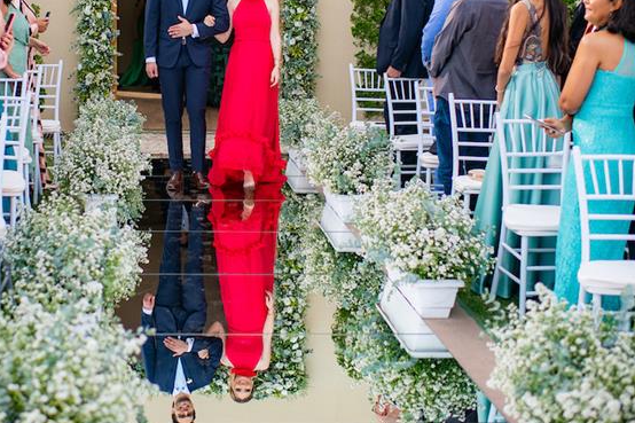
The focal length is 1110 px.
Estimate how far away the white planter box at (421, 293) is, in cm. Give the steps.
Opposite edges: (387, 272), (463, 286)
Actual size ≈ 39.5 cm
Size in pixels = √((463 - 387)² + (286 - 272)²) = 77 px
Depth = focal length × actual size / size in pixels = 1110 × 39.5 / 77 = 569.4 cm
